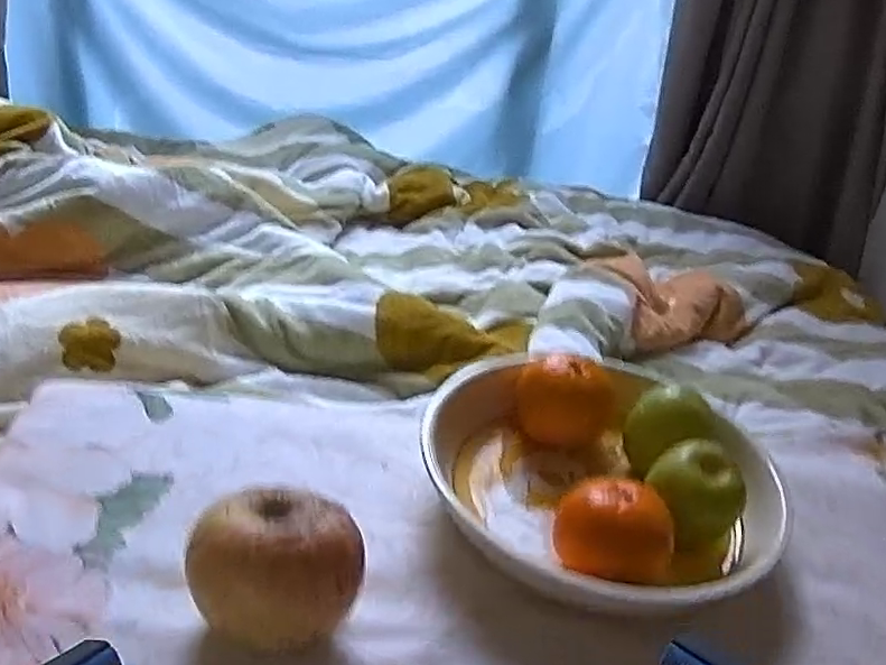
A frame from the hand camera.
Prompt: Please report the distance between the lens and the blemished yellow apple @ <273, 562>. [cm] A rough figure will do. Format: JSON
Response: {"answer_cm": 31}

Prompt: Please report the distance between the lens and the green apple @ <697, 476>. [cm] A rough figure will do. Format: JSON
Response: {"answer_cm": 38}

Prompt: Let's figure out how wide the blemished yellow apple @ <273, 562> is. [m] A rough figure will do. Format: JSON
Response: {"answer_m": 0.07}

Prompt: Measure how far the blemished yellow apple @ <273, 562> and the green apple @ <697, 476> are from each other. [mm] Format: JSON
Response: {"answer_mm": 208}

